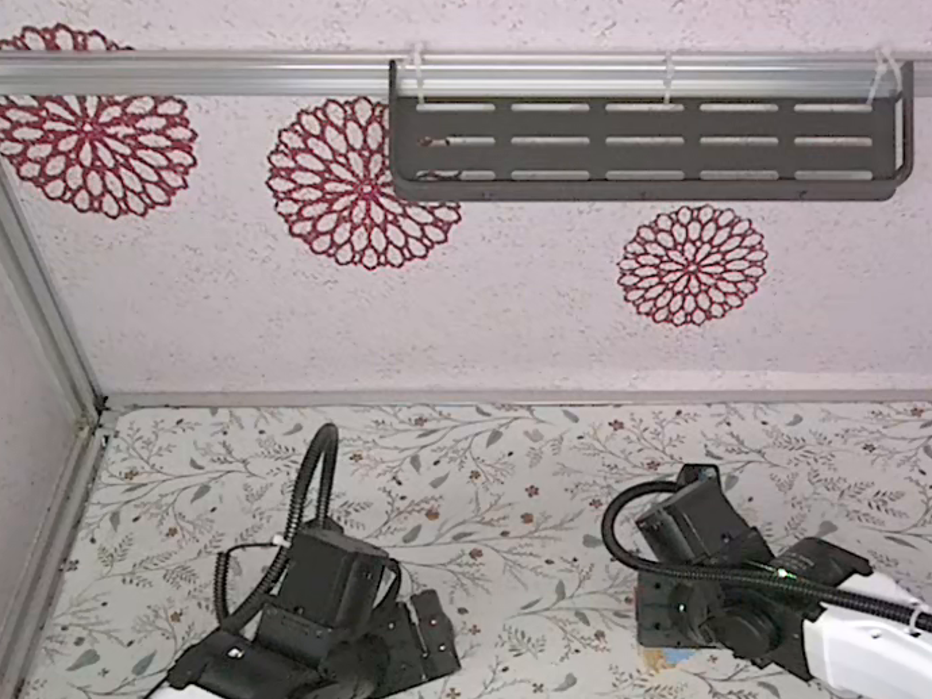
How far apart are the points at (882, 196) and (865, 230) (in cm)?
15.9
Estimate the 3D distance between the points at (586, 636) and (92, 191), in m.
0.696
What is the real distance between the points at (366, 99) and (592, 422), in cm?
44.8
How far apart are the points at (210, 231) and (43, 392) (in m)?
0.302
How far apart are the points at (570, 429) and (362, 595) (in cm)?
59.3
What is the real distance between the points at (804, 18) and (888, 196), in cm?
18.2
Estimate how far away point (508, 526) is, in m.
1.119
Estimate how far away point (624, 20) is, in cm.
92.9
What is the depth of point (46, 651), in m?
1.017
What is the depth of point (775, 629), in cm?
62.1
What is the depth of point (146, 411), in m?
1.258
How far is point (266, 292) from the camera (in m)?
1.160
